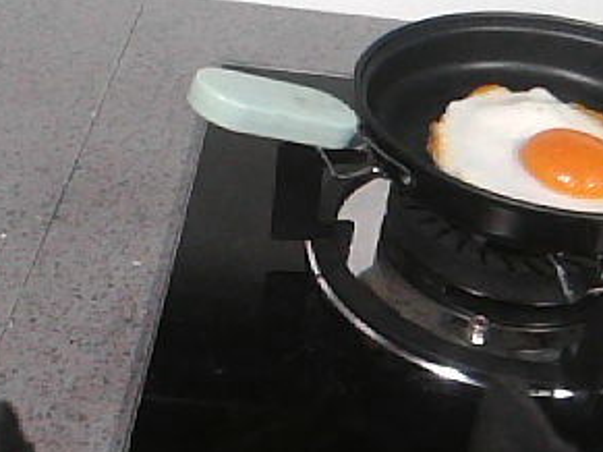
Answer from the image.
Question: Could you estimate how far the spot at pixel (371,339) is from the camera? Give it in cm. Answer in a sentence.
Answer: The camera is 41.5 cm from the spot at pixel (371,339).

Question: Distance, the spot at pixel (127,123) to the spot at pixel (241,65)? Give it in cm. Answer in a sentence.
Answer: That's roughly 9.8 cm.

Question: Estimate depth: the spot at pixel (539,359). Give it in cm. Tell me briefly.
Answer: 40.6 cm, roughly.

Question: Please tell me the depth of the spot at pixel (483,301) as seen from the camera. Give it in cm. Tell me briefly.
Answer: Around 41.7 cm.

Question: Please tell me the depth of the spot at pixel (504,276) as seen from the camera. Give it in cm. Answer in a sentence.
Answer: The depth is 41.4 cm.

